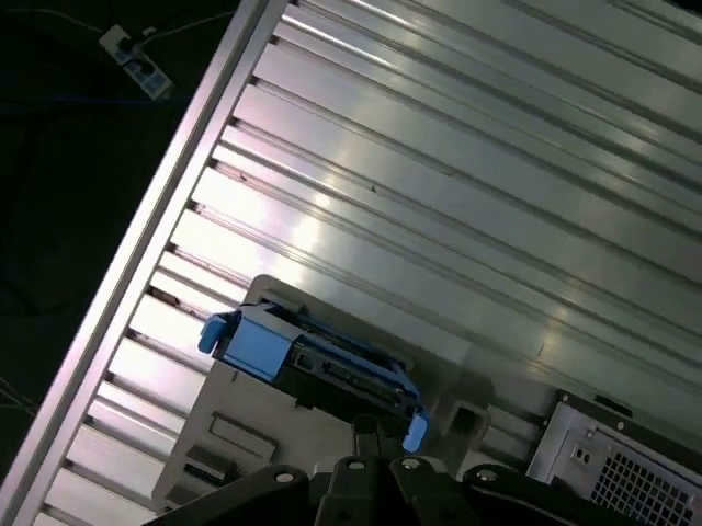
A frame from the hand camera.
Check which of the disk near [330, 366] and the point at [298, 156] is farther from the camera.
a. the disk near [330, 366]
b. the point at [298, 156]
b
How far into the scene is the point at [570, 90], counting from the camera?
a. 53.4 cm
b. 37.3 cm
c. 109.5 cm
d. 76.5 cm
b
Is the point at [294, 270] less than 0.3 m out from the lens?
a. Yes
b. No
b
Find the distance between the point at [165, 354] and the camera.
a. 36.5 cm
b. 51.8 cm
a
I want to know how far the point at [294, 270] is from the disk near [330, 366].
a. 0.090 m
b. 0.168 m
b
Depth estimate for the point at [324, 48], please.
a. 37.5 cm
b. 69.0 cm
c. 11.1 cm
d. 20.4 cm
a
